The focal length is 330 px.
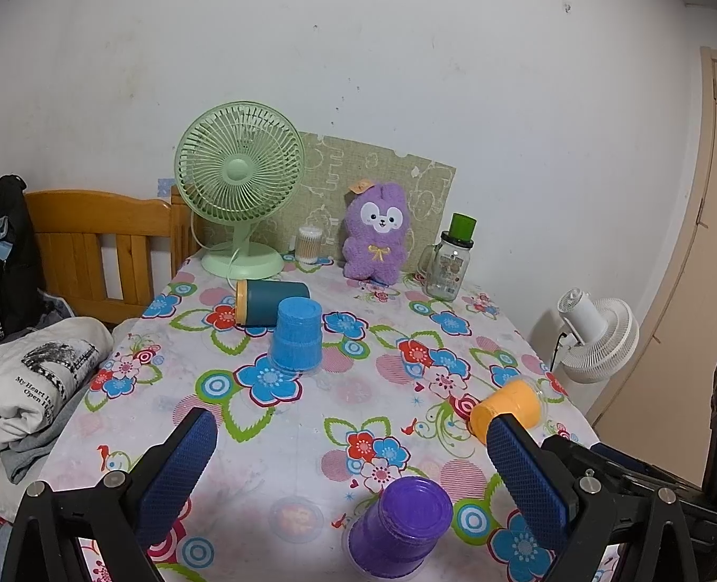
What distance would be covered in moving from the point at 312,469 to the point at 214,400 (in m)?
0.135

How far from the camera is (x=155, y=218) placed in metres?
0.635

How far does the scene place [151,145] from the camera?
590mm

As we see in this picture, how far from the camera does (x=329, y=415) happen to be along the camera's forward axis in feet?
1.131

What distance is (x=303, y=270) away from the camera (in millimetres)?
688

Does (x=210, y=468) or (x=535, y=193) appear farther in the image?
(x=535, y=193)

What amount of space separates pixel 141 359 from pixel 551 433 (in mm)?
566

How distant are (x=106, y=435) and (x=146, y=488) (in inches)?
11.04

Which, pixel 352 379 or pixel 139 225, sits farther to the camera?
pixel 139 225

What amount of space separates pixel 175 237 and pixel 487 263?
0.794 meters

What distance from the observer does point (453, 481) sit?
288 millimetres

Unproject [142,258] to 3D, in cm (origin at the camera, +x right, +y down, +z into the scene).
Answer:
(-53.1, -9.0, 67.5)

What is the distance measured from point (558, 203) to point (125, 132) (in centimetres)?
114.2

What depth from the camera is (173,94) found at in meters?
0.549

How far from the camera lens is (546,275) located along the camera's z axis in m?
0.880

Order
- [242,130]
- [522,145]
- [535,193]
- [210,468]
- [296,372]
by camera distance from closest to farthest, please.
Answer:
1. [210,468]
2. [296,372]
3. [242,130]
4. [522,145]
5. [535,193]

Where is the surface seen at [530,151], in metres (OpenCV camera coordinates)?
(0.448, -0.372, 0.711)

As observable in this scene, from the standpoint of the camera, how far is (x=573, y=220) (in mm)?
806

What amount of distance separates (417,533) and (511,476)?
12.2cm

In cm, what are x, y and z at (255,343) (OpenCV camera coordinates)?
(-14.3, 7.2, 43.3)

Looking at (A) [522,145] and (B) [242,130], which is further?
(A) [522,145]

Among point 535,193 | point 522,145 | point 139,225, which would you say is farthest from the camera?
point 535,193

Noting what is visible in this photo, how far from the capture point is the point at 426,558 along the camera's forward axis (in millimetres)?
205
